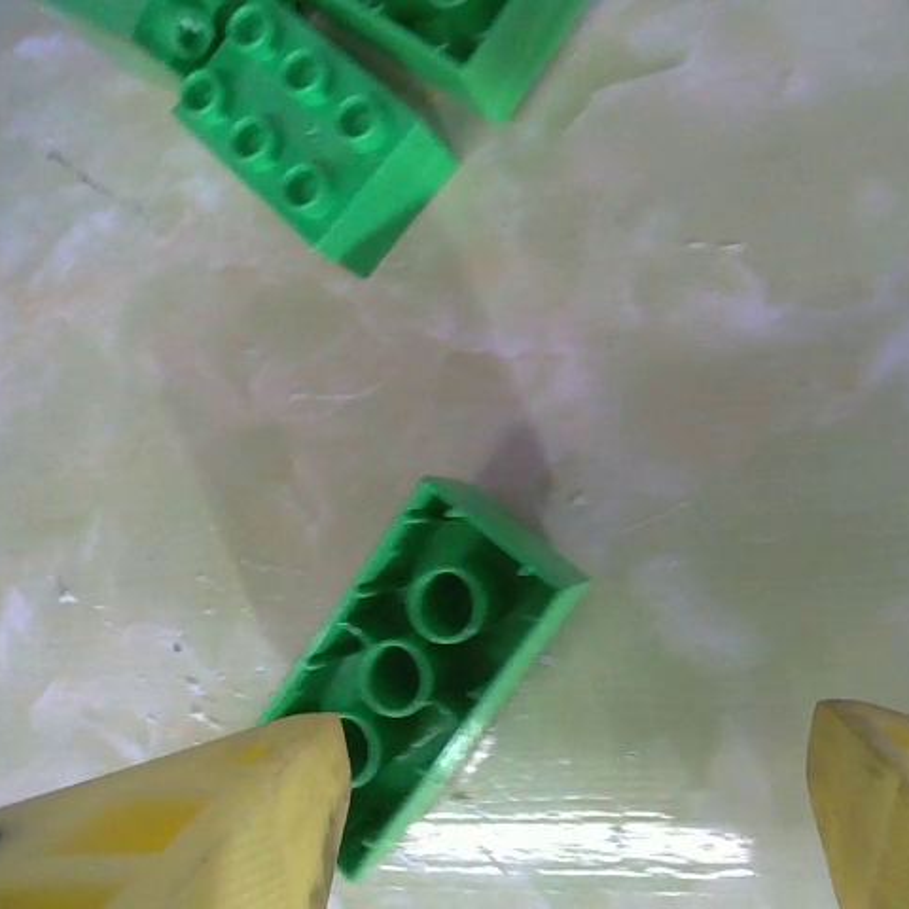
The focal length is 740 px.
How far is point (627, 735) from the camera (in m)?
0.137
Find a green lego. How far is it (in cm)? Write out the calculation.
Pixel: (447, 616)
Endpoints: (327, 624), (481, 731)
Apparent size = √((481 − 327)² + (731 − 624)²) = 188 px
Actual size ≈ 3.3 cm
Distance from the camera = focal length × actual size ÷ apparent size = 740 × 3.3 ÷ 188 = 13.0 cm
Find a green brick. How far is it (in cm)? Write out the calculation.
Pixel: (320, 141)
Endpoints: (216, 48), (409, 221)
Apparent size = √((409 − 216)² + (221 − 48)²) = 259 px
Actual size ≈ 5.1 cm
Distance from the camera = focal length × actual size ÷ apparent size = 740 × 5.1 ÷ 259 = 14.6 cm
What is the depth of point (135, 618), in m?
0.166
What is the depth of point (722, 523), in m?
0.136
